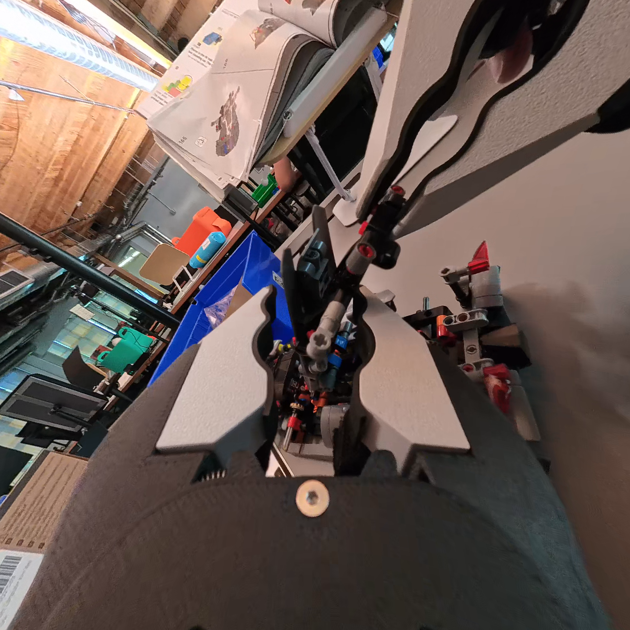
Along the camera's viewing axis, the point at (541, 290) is 16.4 centimeters out.
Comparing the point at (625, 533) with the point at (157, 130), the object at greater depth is the point at (157, 130).
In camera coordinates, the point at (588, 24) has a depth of 6.5 centimeters.
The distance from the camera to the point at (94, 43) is 257.8 centimeters.
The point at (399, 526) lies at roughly 4.6 centimeters from the camera.
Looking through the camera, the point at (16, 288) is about 423.6 centimeters away.
